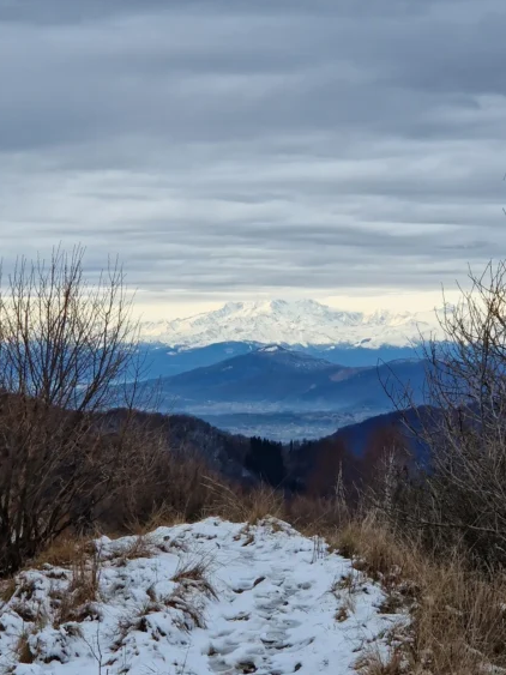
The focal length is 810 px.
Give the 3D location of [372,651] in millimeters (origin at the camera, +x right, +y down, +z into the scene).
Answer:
(897, 2361, 6028)

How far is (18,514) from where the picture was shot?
8402 millimetres

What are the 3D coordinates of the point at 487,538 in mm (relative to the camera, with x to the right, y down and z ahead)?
(2341, 2017, 8138)

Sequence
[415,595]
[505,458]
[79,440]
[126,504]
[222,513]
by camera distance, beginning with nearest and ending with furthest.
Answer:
[505,458] < [415,595] < [79,440] < [222,513] < [126,504]

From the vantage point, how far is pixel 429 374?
379 inches

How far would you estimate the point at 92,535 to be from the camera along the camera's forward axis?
35.1 feet

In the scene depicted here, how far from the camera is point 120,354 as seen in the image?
10047 mm

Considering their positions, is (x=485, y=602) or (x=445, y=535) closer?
(x=485, y=602)

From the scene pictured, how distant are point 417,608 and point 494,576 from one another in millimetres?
1083

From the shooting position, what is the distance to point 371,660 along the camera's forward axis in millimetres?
5767

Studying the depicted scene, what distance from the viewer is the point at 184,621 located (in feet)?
23.4

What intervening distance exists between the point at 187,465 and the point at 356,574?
28.7 meters

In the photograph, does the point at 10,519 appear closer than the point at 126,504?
Yes

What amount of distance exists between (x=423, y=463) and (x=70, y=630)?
602cm

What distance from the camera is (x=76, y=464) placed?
921 centimetres

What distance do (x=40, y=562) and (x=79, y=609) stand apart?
5.04 feet

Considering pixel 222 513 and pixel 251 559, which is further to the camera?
pixel 222 513

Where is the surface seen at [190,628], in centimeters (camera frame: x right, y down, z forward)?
(-56, 262, 716)

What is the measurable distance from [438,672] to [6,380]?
552 cm

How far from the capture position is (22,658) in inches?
239

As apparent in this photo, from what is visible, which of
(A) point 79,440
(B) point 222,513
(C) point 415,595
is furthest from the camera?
(B) point 222,513

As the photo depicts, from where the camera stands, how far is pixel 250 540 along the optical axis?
11.5 meters

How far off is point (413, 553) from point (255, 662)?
311cm
